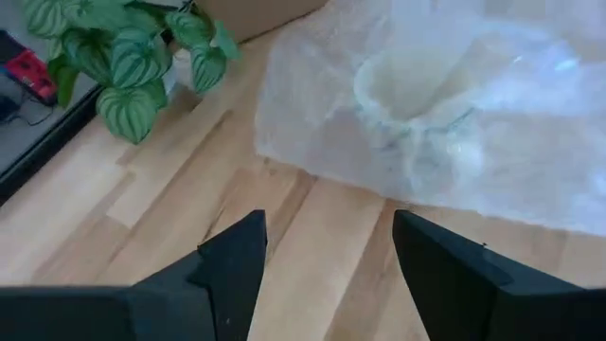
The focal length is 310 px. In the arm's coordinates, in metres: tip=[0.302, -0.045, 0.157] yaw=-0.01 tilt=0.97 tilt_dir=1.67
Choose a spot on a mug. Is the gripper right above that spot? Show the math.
Mug: pixel (416, 90)
Where the gripper would land: (350, 313)
Error right in the picture: about 0.061 m
Error up in the picture: about 0.125 m
Picture right, in the arm's axes = (cos(yaw), sin(yaw)) = (cos(-0.01), sin(-0.01)) = (1.000, -0.010)
Picture up, in the arm's axes = (-sin(yaw), cos(yaw)) = (0.010, 1.000)
Move = error right * picture right + error up * picture up = 0.061 * (1.000, -0.010) + 0.125 * (0.010, 1.000) = (0.062, 0.124) m
Goal = tip + move = (0.302, -0.045) + (0.062, 0.124) = (0.364, 0.079) m
Distance to move = sqrt(0.062^2 + 0.124^2) = 0.139 m
Lined up (within 0.02 m)? 0.139 >= 0.02, so no
